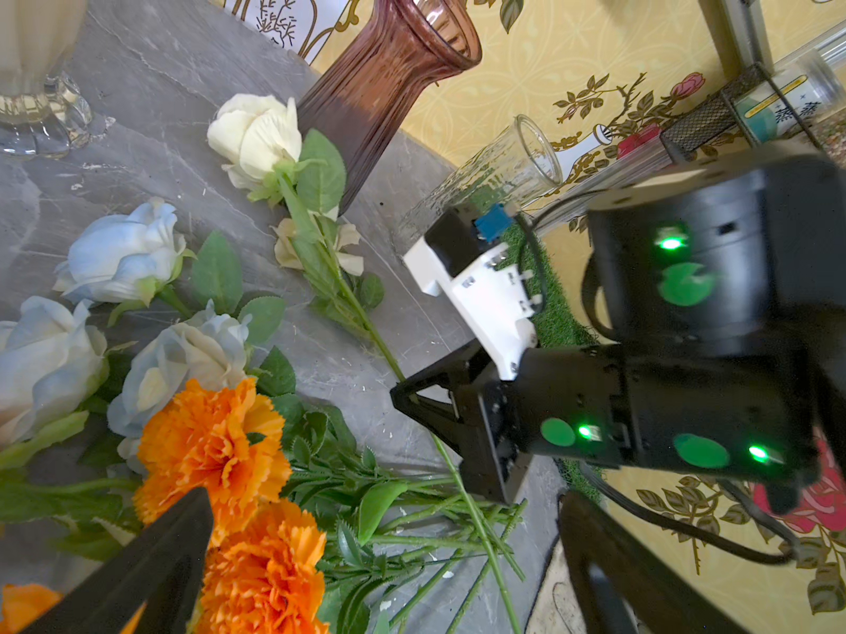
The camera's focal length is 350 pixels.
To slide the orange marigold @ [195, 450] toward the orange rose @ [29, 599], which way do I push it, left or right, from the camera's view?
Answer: left
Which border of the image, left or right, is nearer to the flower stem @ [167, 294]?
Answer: left
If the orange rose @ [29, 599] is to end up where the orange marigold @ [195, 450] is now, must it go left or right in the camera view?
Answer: right
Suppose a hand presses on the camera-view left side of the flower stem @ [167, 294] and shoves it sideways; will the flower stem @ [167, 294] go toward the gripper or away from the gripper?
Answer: toward the gripper
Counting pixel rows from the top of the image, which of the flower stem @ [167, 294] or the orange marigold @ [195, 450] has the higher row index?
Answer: the orange marigold
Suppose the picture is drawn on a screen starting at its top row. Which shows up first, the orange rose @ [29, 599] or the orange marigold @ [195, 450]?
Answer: the orange marigold
